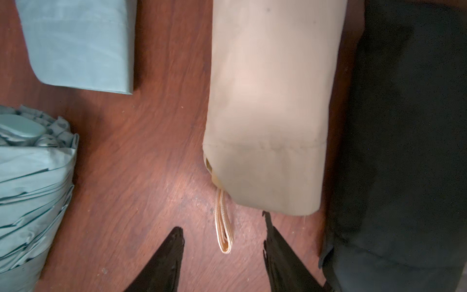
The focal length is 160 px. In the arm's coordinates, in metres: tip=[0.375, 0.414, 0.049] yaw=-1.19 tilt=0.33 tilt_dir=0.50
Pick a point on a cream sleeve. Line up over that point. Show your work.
Cream sleeve: pixel (270, 101)
Going straight down, the gripper lands at: (231, 206)
Offset right in the image: about 0.020 m
Offset up in the image: about 0.072 m
Image right, in the arm's axes = (cos(yaw), sin(yaw)) = (cos(-1.19), sin(-1.19)) = (0.372, -0.928)
Image up, in the arm's axes = (-sin(yaw), cos(yaw)) = (0.928, 0.372)
Move = offset right * image right + offset up * image up = 0.020 * (0.372, -0.928) + 0.072 * (0.928, 0.372) = (0.074, 0.008) m
Goal = tip + move = (0.375, 0.414) + (0.074, 0.008) = (0.449, 0.422) m
Length of the move = sqrt(0.074^2 + 0.008^2) = 0.074 m
Lined up before the move (within 0.02 m)? 0.074 >= 0.02, so no
